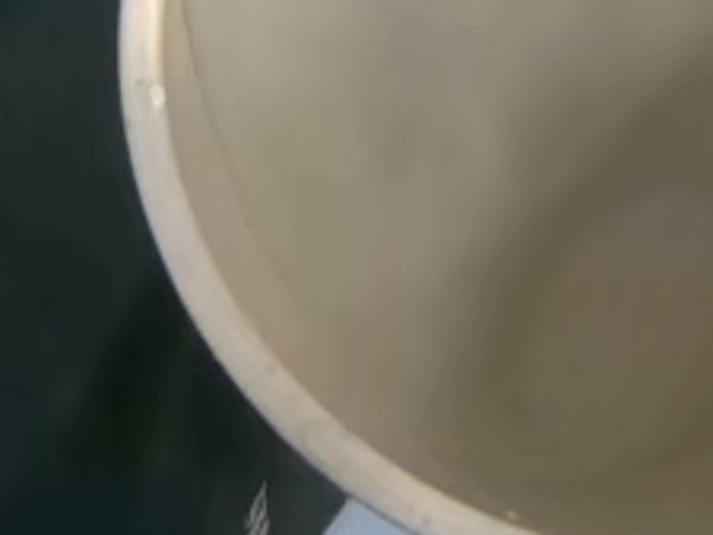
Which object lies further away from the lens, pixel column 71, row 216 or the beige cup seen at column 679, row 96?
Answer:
pixel column 71, row 216
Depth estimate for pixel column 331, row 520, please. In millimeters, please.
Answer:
369
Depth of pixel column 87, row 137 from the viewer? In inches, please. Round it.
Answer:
10
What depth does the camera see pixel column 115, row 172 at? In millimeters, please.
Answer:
261
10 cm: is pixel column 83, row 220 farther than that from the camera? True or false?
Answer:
true
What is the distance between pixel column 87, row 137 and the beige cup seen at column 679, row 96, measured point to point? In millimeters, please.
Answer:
166
